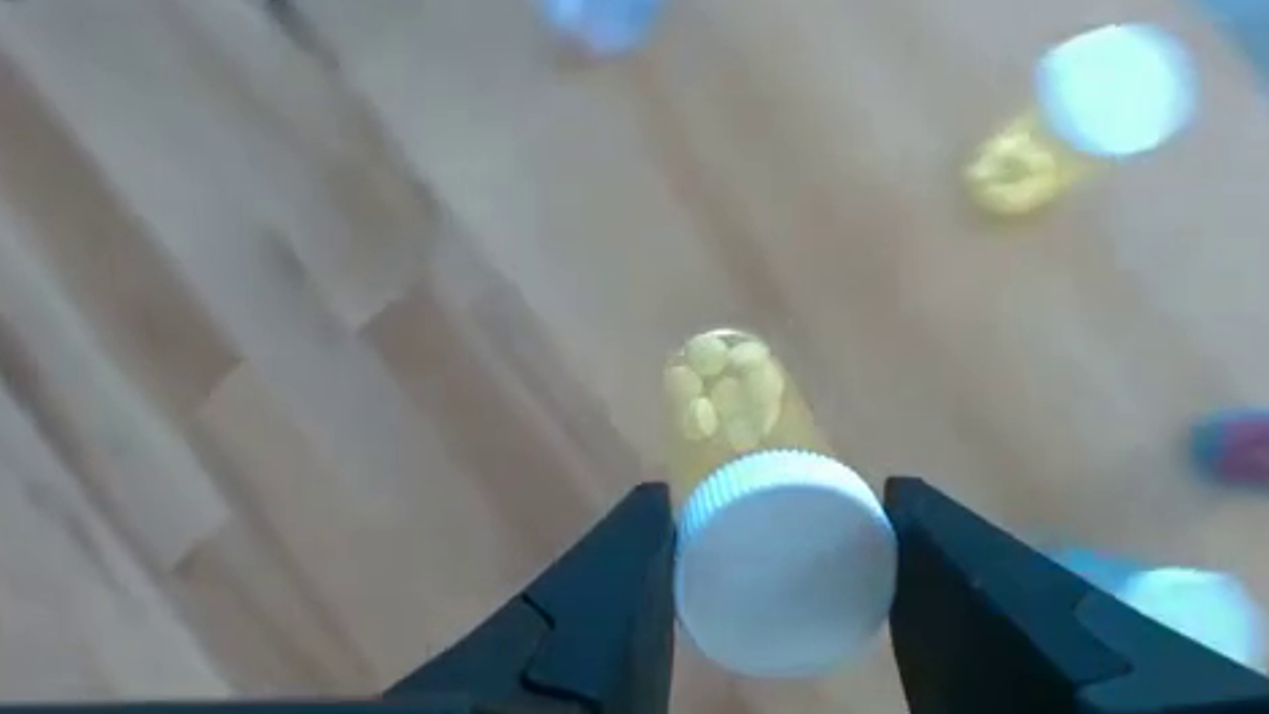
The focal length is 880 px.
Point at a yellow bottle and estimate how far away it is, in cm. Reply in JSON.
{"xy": [782, 577], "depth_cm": 9.6}
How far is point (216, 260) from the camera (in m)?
0.379
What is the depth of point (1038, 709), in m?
0.065
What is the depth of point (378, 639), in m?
0.368
